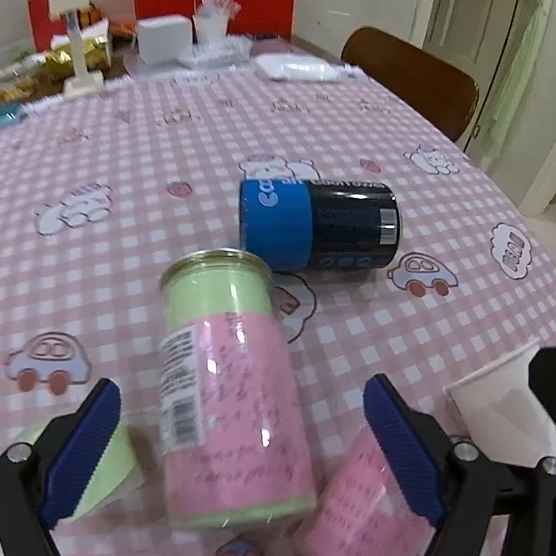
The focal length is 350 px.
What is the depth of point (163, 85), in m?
0.48
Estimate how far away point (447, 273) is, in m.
0.26
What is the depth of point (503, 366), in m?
0.14
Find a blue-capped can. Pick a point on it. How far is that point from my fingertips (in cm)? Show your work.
Where the fingertips would meet: at (239, 378), depth ≈ 13.1 cm
Blue-capped can: at (329, 225), depth ≈ 21.0 cm
Ahead = object depth − fingertip depth = 21.0 − 13.1 = 7.9 cm
Right of the fingertips ≈ 5.6 cm
Down from the fingertips ≈ -7.4 cm
Total distance = √(ahead² + right² + down²) = √(7.9² + 5.6² + (-7.4)²) = 12.2 cm
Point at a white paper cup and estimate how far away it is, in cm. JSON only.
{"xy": [211, 28], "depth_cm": 54.5}
